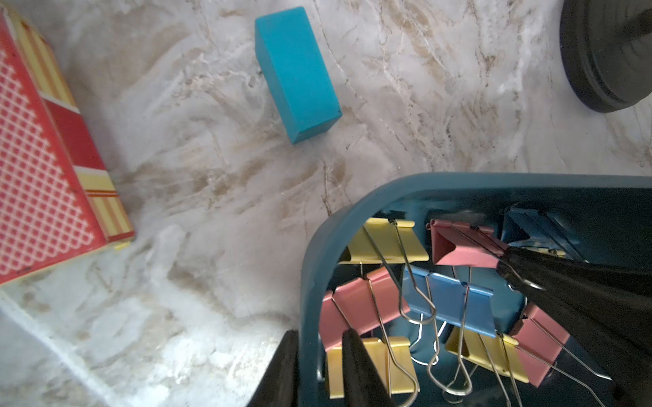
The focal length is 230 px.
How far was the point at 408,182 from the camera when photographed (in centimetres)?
7.8

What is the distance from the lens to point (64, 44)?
103 millimetres

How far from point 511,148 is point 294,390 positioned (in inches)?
8.34

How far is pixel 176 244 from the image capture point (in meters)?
0.119

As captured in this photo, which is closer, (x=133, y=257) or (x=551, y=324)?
(x=133, y=257)

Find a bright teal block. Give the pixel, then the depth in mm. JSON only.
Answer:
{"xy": [296, 76], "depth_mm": 107}

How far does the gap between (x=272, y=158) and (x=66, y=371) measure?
138 millimetres

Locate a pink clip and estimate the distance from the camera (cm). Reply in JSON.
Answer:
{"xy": [458, 247], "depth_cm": 13.5}

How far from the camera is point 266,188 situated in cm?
13.0

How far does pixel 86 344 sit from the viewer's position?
0.362 ft

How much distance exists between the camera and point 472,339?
0.501 feet

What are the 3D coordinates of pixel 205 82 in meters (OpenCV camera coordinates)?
(-0.061, -0.063, 0.119)

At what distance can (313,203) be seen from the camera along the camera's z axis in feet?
0.450

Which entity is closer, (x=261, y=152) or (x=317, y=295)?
(x=317, y=295)

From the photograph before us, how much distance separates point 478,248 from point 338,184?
9.1 centimetres

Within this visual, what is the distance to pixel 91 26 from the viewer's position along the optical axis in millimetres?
106

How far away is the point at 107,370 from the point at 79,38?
149 mm

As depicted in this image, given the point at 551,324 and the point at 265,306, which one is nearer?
the point at 265,306

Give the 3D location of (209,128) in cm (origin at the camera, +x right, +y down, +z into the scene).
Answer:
(-6.0, -4.1, 12.1)
